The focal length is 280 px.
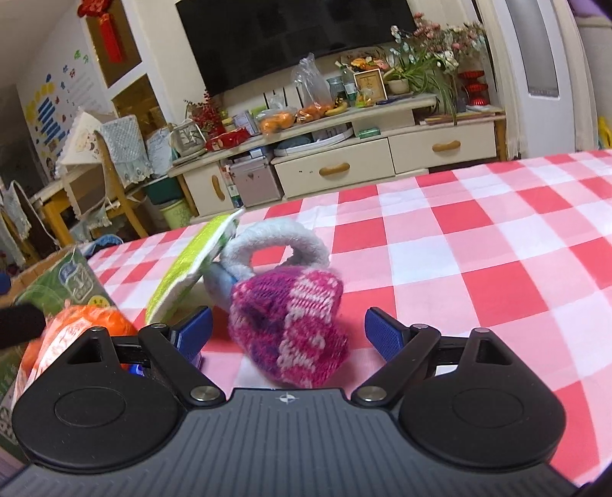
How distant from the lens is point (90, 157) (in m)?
1.21

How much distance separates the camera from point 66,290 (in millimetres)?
202

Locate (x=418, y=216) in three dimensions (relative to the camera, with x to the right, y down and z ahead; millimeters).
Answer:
(124, -24, 256)

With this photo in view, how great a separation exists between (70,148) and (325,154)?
133.2cm

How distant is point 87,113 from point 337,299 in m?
1.74

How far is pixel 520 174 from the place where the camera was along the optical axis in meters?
0.25

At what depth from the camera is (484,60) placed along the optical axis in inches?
35.94

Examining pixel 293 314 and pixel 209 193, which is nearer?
pixel 293 314

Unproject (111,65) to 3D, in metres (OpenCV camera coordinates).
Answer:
(-1.205, -1.187, 1.351)

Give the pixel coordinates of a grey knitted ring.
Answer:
(275, 241)

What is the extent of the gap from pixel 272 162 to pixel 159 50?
105.6cm

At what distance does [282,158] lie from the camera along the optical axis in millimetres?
1224

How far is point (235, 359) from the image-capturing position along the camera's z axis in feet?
0.59

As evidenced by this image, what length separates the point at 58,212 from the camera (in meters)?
1.24

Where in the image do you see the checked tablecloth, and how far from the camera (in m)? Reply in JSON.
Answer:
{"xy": [478, 249], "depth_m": 0.187}

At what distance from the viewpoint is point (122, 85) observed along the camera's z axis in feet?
4.67

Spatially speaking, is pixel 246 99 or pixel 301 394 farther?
pixel 246 99

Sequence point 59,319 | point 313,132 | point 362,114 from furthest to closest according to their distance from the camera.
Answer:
point 313,132, point 362,114, point 59,319

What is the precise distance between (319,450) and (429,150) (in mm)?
1237
